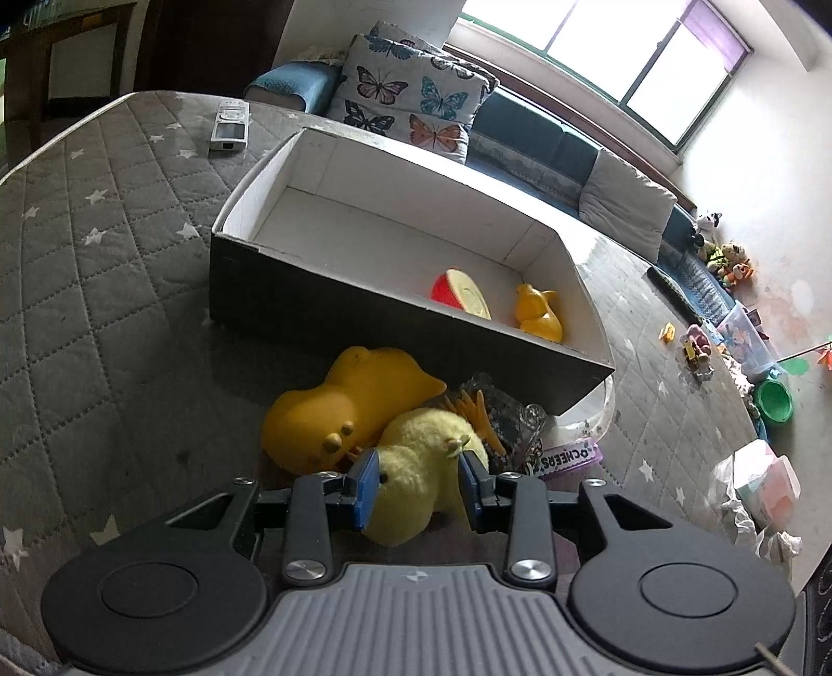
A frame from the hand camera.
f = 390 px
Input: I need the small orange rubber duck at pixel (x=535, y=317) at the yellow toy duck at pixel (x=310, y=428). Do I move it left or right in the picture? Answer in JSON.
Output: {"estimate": "left"}
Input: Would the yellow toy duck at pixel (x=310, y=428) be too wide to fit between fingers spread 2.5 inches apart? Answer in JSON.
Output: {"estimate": false}
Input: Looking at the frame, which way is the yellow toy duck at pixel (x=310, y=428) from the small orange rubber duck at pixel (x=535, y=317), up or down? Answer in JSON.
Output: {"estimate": "down"}
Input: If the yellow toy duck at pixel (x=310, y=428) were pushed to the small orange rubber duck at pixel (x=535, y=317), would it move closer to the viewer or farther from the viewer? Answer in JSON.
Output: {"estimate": "farther"}
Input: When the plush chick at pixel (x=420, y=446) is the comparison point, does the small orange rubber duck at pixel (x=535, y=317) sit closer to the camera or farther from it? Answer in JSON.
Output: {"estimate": "farther"}
